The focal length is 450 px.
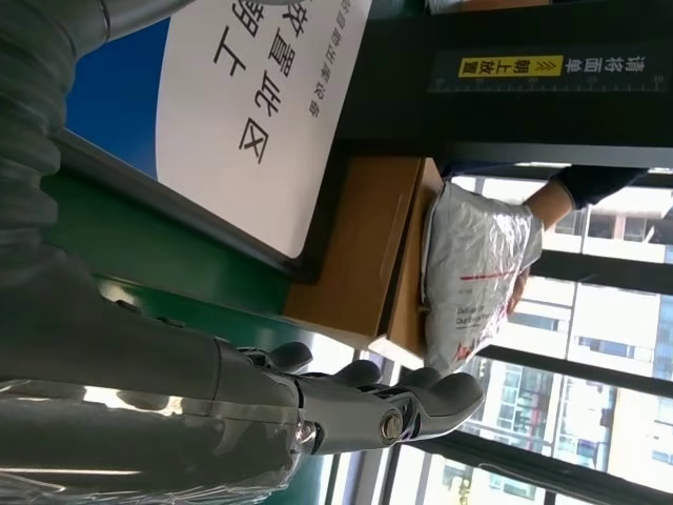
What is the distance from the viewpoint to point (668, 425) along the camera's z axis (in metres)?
2.488

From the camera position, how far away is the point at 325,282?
498 mm

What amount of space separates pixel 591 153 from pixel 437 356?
10.35 inches

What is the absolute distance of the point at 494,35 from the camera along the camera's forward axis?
45.5 centimetres

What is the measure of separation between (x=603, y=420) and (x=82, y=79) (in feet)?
10.525

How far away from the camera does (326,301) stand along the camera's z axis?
49.3cm

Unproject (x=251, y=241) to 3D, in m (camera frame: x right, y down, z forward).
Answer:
(-0.073, -0.009, 0.397)

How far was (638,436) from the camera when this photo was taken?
100.55 inches

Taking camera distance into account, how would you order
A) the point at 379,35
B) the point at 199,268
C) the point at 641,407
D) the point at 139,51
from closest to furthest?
the point at 139,51
the point at 199,268
the point at 379,35
the point at 641,407

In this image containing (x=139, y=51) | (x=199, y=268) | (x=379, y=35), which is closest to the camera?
(x=139, y=51)

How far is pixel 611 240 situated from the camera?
112.81 inches

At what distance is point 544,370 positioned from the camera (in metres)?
2.901

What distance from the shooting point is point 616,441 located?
8.543ft

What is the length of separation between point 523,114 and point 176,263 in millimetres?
340

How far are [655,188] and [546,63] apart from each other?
9.867 ft

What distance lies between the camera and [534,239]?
66.2cm

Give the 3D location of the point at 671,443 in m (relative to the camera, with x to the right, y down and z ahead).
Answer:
(1.927, 1.100, 2.461)

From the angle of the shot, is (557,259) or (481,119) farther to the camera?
(557,259)

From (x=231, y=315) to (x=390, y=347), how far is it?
0.170m

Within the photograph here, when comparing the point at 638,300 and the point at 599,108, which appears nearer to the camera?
the point at 599,108

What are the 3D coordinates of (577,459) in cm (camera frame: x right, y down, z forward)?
(149.2, 127.9, 268.2)

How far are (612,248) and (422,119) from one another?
9.654ft

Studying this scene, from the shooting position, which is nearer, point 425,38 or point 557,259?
point 425,38
